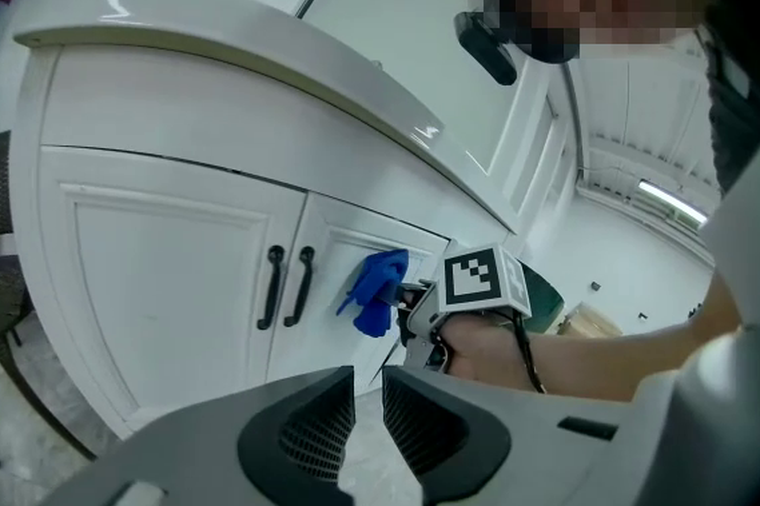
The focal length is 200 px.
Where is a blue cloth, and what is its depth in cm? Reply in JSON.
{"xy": [382, 270], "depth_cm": 27.3}
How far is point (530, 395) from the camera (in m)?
0.060
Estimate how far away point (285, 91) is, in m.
0.135
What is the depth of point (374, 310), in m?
0.303
